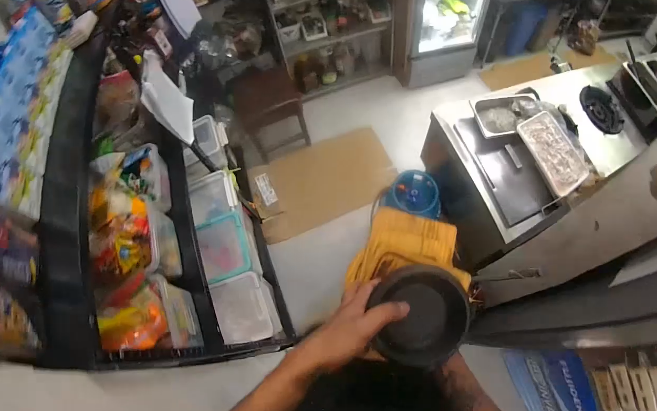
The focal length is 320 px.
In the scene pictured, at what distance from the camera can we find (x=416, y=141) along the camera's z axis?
6.598 feet

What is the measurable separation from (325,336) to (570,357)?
37.4cm

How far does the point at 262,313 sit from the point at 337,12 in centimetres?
173.1

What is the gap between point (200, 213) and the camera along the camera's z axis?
120.9 centimetres

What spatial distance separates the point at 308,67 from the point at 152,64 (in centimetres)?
129.2

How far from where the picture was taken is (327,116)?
199.5 cm

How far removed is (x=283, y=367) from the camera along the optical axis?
0.336m

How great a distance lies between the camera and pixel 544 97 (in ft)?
3.906

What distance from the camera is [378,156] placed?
78.39 inches

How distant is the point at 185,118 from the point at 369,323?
0.921m

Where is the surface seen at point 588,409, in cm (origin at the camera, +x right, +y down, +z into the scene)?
(39.7, 32.8, 30.2)

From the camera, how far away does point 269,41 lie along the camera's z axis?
1.691 meters

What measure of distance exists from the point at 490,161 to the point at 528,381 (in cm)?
77.8

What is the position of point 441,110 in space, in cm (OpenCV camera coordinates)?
(42.6, -36.3, 114.3)

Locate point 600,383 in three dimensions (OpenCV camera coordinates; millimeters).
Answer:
(363, 249, 270)

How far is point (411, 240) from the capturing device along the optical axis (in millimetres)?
529

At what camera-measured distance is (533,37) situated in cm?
198.1
